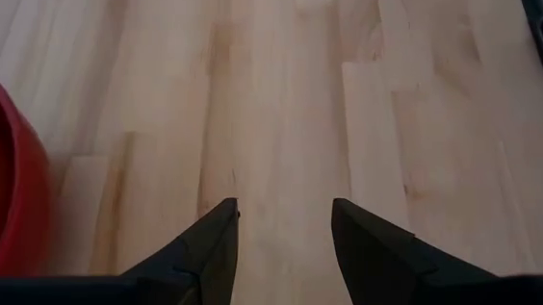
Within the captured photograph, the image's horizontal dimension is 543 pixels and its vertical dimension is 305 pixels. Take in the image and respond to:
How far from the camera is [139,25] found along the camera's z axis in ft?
1.20

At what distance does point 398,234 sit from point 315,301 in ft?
0.67

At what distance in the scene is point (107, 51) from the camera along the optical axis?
35.5cm

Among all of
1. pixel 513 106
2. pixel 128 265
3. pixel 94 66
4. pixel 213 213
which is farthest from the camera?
pixel 94 66

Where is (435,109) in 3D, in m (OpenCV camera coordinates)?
(0.160, -0.042, 0.310)

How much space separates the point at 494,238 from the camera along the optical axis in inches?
10.41

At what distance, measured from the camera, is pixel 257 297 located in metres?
0.26

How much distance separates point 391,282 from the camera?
0.07 meters

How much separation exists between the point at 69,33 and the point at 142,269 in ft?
1.35

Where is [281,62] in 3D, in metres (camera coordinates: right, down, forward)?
(0.010, -0.097, 0.338)

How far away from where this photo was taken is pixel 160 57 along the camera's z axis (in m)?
0.35

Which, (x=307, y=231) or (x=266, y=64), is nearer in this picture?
(x=307, y=231)

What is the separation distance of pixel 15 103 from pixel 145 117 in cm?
15.4

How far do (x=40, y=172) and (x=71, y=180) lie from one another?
0.10m

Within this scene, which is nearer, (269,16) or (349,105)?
(349,105)

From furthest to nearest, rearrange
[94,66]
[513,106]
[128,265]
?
[94,66]
[513,106]
[128,265]

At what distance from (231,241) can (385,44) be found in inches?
12.39

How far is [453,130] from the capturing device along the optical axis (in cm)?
30.1

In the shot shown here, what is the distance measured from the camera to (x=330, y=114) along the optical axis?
1.027 feet

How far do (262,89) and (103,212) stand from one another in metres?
0.20

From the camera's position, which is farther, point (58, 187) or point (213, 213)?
point (58, 187)

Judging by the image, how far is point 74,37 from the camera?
0.36m

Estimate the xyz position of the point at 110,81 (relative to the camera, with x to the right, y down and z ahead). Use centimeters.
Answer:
(-17.9, -7.9, 34.0)
